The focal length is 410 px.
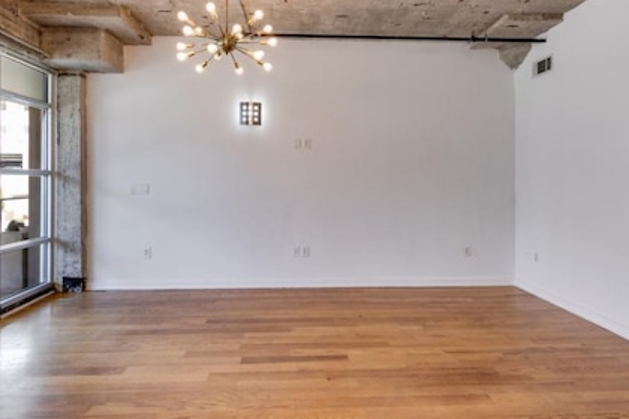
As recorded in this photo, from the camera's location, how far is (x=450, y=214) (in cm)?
521

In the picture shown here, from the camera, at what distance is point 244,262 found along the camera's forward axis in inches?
204

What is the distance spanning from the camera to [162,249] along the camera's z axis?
513 centimetres

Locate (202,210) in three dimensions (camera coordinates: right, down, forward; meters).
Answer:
(-1.38, -0.01, 5.12)

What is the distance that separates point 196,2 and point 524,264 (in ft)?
15.7

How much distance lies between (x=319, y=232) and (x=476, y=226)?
2017 millimetres

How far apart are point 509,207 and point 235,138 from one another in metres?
3.60

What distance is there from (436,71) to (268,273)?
10.9 feet

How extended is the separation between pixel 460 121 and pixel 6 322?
541 cm

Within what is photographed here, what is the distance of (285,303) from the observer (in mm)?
4606

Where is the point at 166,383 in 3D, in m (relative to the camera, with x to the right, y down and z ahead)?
(-0.98, 1.15, 2.83)

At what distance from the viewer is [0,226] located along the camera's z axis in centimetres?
412

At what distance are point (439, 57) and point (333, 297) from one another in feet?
10.7

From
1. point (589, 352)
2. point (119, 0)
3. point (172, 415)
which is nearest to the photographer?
point (172, 415)

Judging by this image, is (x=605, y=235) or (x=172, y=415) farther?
(x=605, y=235)

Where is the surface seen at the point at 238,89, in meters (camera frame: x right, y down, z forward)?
(-0.94, -1.51, 5.04)

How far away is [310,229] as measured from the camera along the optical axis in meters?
5.18

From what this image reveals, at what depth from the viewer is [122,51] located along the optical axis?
489 centimetres

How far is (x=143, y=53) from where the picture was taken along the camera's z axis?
4.97 meters

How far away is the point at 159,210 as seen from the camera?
5092 millimetres

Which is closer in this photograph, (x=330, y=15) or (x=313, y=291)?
(x=330, y=15)

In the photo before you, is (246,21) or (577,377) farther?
(246,21)

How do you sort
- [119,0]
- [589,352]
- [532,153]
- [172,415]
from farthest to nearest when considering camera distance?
[532,153] > [119,0] > [589,352] > [172,415]
